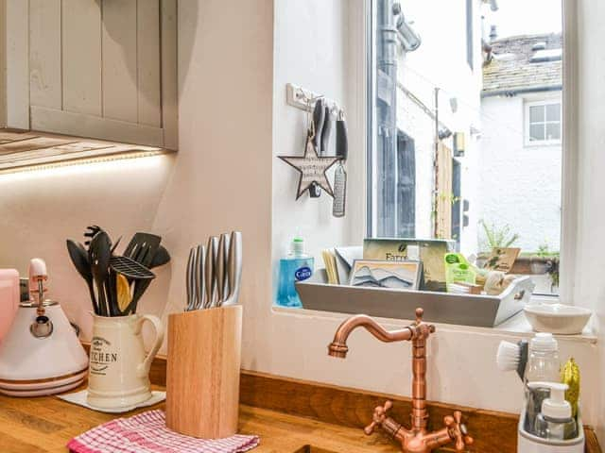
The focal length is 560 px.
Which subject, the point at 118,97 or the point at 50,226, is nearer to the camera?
the point at 118,97

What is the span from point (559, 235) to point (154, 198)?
0.99 m

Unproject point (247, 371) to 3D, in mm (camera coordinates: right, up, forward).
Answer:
(-128, -336, 1301)

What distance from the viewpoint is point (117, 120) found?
1.24 m

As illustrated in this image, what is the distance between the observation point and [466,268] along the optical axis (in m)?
1.21

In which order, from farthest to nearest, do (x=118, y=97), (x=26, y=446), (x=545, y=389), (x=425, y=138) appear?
1. (x=425, y=138)
2. (x=118, y=97)
3. (x=26, y=446)
4. (x=545, y=389)

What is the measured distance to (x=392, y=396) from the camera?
3.66 ft

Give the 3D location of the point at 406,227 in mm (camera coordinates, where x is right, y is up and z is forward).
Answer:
(283, -4, 1535)

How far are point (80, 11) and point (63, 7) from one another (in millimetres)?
40

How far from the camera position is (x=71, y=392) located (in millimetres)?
1378

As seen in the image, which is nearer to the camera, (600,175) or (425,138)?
(600,175)

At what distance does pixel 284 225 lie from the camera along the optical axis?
1.31 meters

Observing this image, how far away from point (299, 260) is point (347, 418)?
1.20 feet

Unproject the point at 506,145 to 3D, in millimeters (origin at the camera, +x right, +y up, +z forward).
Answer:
(505, 200, 1390)

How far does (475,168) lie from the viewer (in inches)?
56.4

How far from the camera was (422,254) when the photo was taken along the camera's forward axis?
1.26 meters

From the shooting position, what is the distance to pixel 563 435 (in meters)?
0.78

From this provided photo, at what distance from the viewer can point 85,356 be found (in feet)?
4.74

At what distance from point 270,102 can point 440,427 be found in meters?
0.77

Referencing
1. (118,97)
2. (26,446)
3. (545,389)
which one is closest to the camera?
(545,389)

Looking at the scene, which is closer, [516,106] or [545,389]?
[545,389]

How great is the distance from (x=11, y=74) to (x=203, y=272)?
1.69ft

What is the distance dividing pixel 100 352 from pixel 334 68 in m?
0.93
